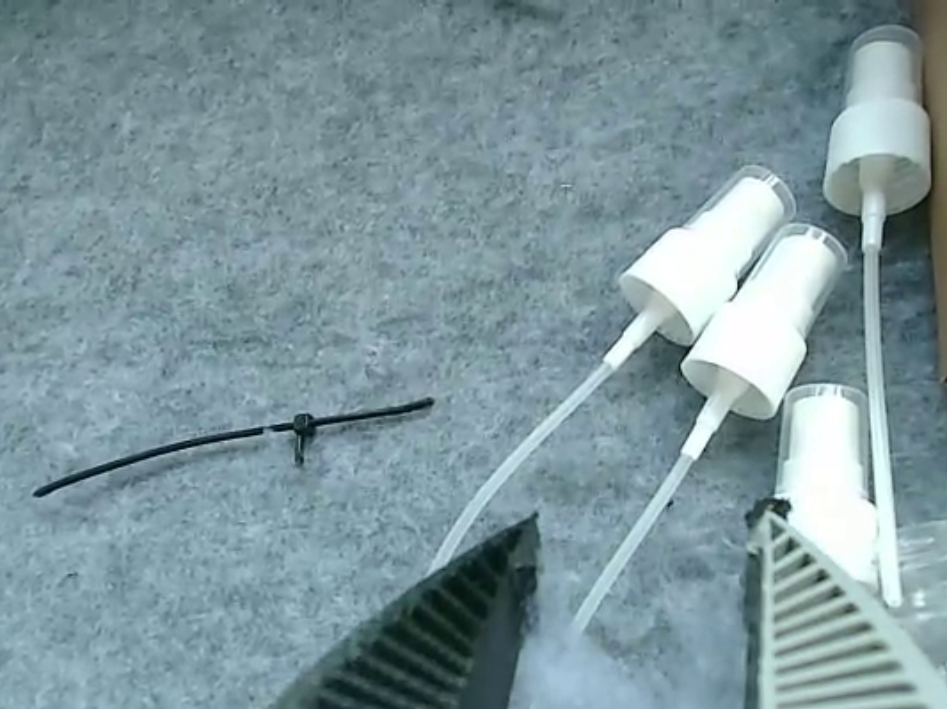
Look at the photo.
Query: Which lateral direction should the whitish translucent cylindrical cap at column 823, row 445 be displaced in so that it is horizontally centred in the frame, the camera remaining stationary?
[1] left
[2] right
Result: [1] left
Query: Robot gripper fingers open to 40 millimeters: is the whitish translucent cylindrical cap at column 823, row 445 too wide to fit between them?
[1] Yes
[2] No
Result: [2] No
